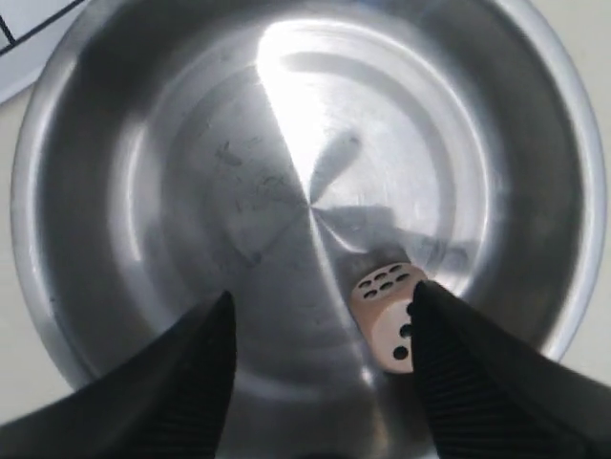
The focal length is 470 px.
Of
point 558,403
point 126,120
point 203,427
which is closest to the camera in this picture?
point 558,403

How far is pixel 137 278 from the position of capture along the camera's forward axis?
0.183 m

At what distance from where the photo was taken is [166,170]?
184mm

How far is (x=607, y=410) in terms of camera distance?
0.061m

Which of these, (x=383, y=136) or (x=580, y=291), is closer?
(x=580, y=291)

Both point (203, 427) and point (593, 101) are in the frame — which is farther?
point (593, 101)

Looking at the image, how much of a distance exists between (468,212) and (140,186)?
0.129 meters

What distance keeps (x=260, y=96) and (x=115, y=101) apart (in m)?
0.052

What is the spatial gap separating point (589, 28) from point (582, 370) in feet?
0.451

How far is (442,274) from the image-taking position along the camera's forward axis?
0.191m

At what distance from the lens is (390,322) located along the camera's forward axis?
0.529 ft

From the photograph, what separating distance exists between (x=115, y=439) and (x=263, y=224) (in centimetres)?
13.4

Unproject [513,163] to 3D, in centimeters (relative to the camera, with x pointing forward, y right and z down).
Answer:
(17.5, 7.7, -1.8)

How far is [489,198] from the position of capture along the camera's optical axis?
0.186 m

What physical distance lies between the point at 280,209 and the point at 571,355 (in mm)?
134

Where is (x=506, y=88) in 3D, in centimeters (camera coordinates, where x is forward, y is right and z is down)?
(16.3, 6.9, -4.2)

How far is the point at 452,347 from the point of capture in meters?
0.090

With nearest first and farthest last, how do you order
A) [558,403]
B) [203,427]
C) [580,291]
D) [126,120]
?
[558,403]
[203,427]
[580,291]
[126,120]

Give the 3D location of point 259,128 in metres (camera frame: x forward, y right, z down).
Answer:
(0.184, -0.018, -0.032)

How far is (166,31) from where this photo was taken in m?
0.157

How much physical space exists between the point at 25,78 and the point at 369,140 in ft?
0.435

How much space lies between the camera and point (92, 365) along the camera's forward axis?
0.152 metres

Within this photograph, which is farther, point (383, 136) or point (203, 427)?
point (383, 136)
